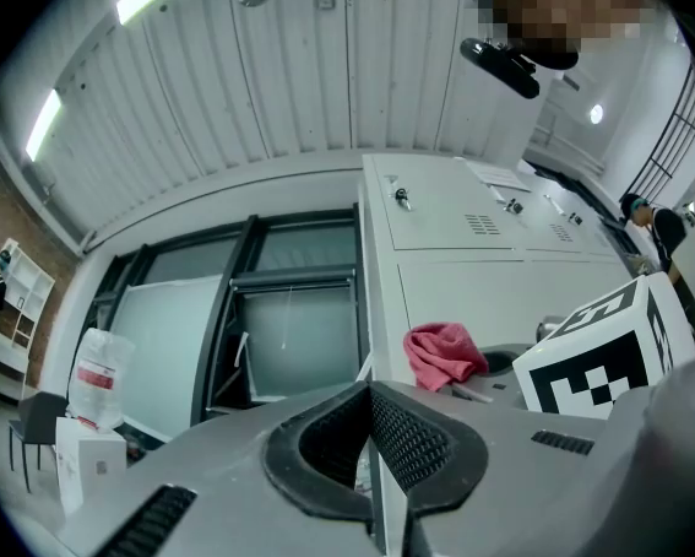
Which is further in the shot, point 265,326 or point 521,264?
point 265,326

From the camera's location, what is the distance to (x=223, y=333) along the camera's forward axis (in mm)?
1009

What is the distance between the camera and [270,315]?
1181 mm

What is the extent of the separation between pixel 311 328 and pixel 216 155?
68.87 inches

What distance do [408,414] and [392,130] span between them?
1.77 metres

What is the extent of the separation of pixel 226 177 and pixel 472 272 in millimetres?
2012

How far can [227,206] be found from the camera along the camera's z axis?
60.66 inches

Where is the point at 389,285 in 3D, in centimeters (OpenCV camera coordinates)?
(6.2, 1.0, 26.9)

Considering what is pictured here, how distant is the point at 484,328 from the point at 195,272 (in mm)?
2081

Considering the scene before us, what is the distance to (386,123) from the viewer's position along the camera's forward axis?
122.0 centimetres

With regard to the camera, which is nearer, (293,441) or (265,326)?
(293,441)

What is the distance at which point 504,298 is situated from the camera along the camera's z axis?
0.771 feet

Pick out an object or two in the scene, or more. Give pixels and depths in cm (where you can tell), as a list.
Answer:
- dark-framed window [266,325]
- cloth [444,353]: 13.6 cm
- locker doors [483,272]: 26.6 cm

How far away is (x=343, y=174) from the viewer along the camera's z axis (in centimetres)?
137.9

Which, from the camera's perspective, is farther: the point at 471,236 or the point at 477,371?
the point at 471,236

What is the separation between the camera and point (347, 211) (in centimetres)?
160.4

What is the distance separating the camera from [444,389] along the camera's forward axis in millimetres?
128

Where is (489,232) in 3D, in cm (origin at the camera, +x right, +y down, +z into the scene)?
(29.1, -10.0, 31.8)
